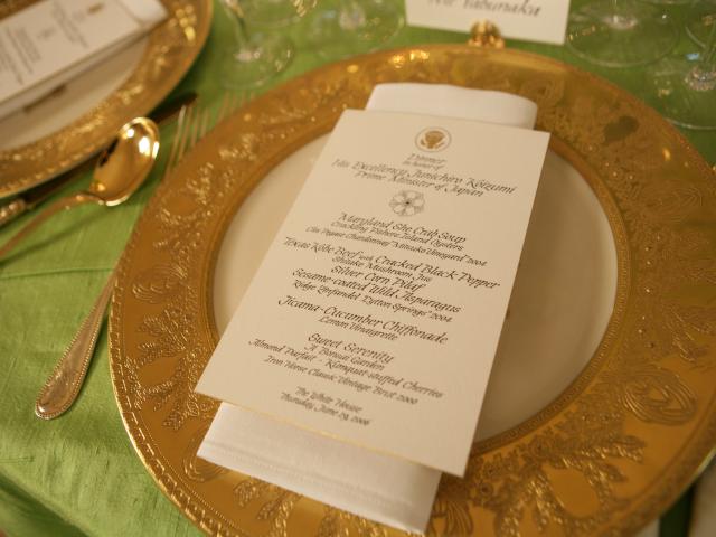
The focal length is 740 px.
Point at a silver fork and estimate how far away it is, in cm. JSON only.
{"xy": [93, 321], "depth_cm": 37.6}
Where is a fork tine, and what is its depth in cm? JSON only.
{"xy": [176, 140], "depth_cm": 43.8}
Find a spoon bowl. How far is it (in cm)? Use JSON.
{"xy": [125, 162], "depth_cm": 42.6}
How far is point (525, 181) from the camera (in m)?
0.320
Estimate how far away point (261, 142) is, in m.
0.390
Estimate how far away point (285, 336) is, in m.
0.305
